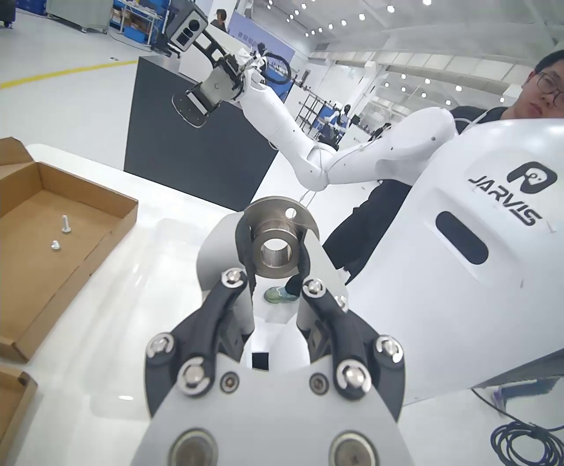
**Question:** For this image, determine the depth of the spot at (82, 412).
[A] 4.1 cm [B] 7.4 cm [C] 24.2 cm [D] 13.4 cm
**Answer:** [C] 24.2 cm

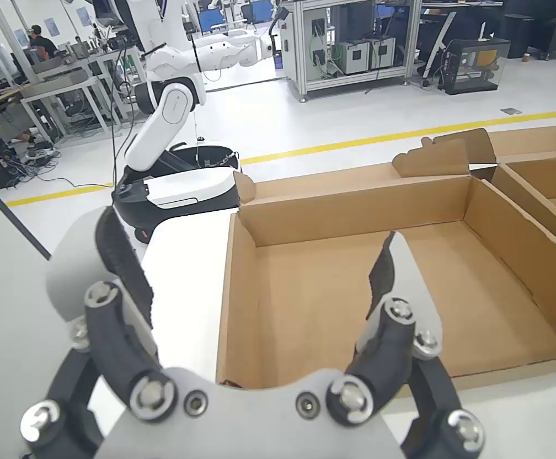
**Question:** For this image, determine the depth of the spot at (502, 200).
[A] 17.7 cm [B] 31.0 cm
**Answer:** [B] 31.0 cm

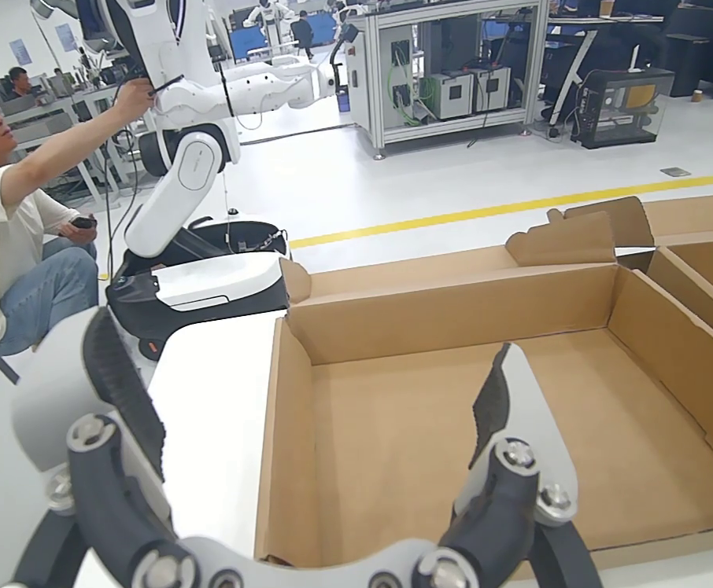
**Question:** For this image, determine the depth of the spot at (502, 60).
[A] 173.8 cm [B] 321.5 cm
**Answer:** [B] 321.5 cm

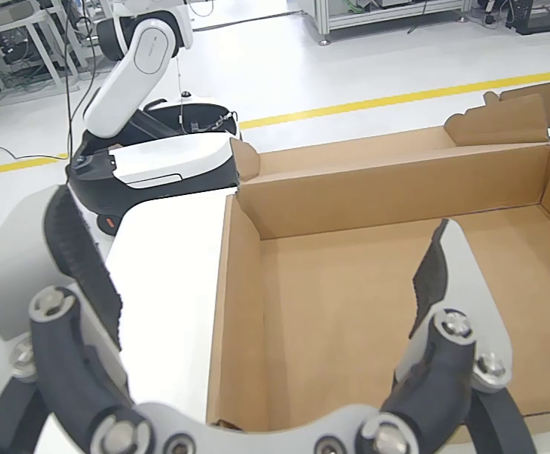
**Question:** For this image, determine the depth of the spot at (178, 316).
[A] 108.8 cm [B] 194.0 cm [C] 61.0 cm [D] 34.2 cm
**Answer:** [D] 34.2 cm

